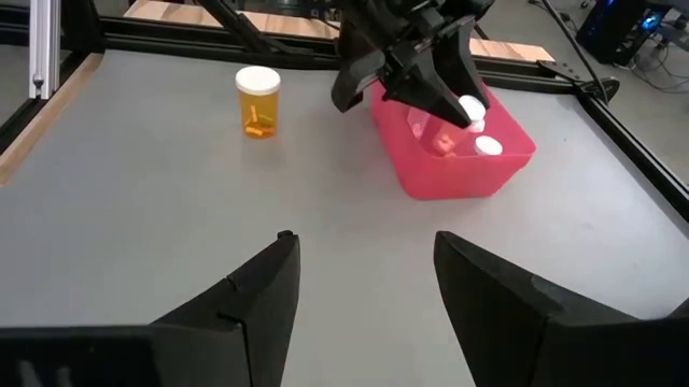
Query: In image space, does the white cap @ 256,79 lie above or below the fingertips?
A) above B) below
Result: A) above
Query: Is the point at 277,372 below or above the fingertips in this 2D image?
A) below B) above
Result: A) below
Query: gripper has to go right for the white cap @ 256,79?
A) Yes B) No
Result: B) No
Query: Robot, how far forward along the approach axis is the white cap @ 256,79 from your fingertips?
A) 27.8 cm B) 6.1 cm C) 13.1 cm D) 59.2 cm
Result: A) 27.8 cm
